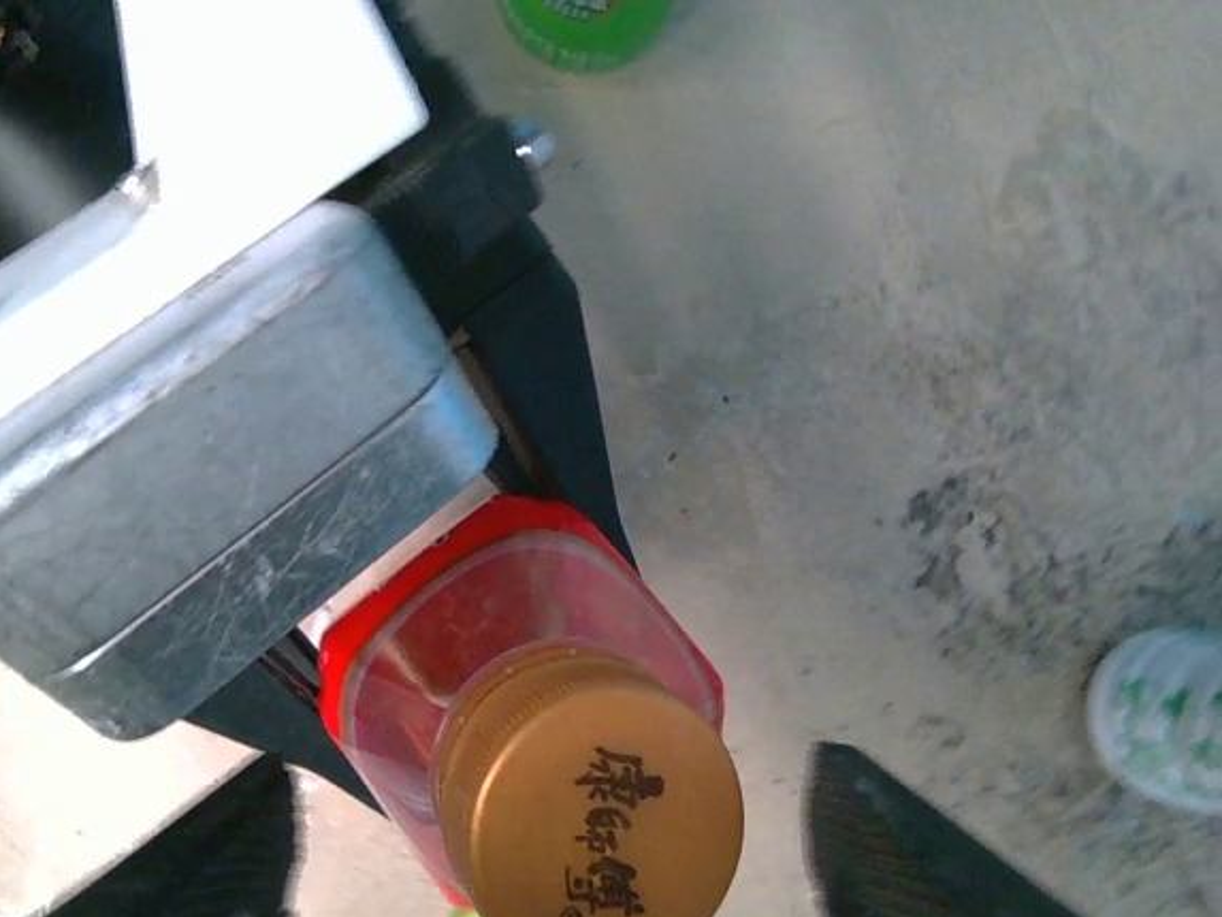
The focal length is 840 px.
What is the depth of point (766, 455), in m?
0.320
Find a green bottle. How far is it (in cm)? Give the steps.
Pixel: (572, 33)
Edges: (515, 36), (657, 36)
Size in pixels = 657 - 515 = 142 px
Physical size ≈ 5.2 cm
Distance from the camera = focal length × physical size / size in pixels = 840 × 5.2 / 142 = 30.8 cm
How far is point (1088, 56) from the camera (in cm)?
34.8
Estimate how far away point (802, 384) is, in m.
0.323
